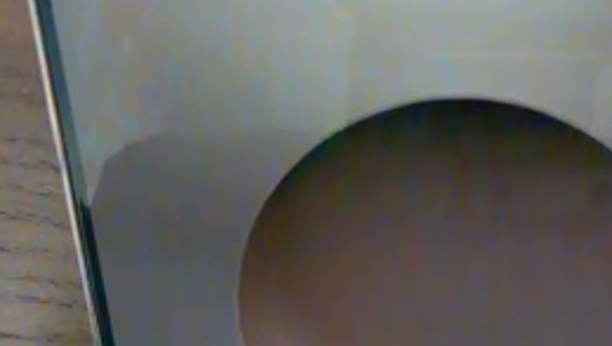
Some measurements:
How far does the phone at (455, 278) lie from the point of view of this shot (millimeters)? 81 millimeters or so.
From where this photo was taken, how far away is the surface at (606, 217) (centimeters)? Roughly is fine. The camera is 8 centimeters from the surface at (606, 217).
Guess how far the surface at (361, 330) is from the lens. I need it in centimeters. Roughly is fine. I'd say 8 centimeters.
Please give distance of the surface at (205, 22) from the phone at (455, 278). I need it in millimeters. About 36 millimeters, straight-line.
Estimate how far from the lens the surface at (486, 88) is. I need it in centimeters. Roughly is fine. It's 7 centimeters away.
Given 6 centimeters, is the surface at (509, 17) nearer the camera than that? nope
